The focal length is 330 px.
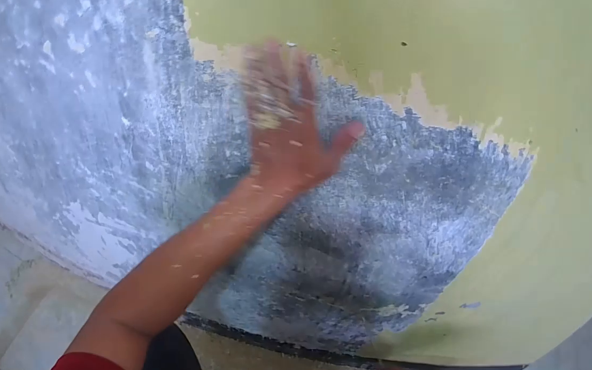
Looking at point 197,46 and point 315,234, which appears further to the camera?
point 315,234

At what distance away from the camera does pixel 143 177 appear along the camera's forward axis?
19.08 inches

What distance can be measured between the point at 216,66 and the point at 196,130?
3.93 inches

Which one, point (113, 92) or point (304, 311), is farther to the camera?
point (304, 311)

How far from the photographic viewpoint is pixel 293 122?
1.098 feet

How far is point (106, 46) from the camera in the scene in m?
0.33

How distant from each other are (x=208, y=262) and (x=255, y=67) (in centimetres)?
21.3

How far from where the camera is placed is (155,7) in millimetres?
295

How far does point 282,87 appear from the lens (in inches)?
13.05

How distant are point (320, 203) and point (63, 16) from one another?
43.4 cm

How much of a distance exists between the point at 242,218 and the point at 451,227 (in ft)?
0.94

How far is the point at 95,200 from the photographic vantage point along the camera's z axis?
56.4 cm

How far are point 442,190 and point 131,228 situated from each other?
21.94 inches

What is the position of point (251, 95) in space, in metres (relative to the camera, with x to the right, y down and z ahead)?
(-0.045, -0.093, 0.331)

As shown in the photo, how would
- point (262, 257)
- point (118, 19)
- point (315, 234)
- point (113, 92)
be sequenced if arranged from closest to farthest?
point (118, 19) → point (113, 92) → point (315, 234) → point (262, 257)

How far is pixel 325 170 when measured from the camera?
1.157 feet

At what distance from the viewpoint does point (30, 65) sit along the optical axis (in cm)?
37.3

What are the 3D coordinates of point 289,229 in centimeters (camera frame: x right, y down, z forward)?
(-0.9, 6.6, 48.6)

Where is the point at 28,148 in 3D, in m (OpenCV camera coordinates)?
(-0.559, -0.060, 0.521)

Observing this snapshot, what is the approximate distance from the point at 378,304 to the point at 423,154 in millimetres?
341

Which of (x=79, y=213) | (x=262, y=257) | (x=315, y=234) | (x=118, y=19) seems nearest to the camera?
(x=118, y=19)

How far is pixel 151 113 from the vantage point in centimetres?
39.7

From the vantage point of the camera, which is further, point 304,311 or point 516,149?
point 304,311
